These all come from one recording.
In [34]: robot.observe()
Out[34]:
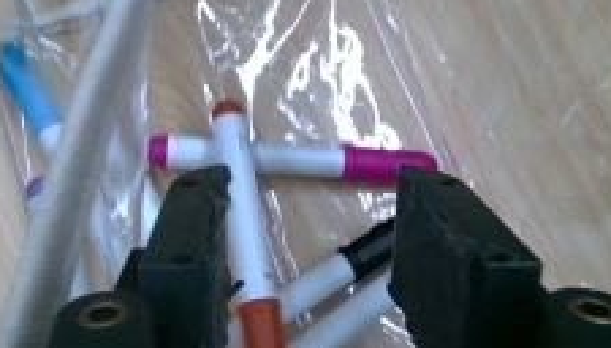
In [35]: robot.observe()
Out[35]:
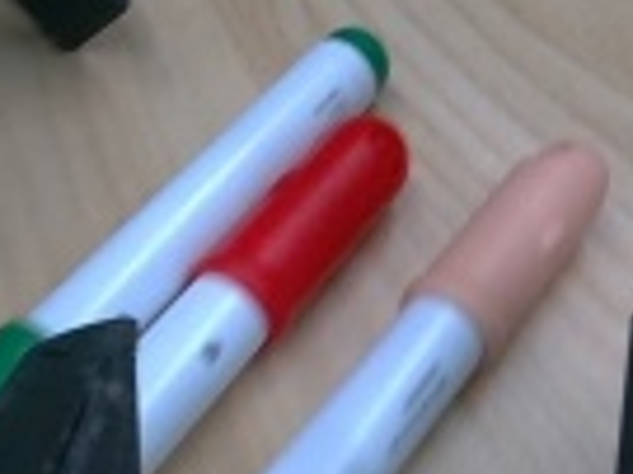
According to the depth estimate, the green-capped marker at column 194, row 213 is 16.2 centimetres from the camera.
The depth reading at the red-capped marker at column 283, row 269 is 15.5 centimetres.
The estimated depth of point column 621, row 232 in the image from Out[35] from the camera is 18.4 centimetres.
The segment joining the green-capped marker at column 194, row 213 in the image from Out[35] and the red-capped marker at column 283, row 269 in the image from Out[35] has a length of 1.8 centimetres.
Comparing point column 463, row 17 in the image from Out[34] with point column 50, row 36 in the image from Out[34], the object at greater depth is point column 463, row 17 in the image from Out[34].
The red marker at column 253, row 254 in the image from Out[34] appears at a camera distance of 24.6 centimetres.
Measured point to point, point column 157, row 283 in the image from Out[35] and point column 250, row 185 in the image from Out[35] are 2.5 centimetres apart.
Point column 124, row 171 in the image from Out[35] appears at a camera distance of 18.7 centimetres.
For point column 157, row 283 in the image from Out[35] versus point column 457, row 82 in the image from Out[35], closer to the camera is point column 157, row 283 in the image from Out[35].
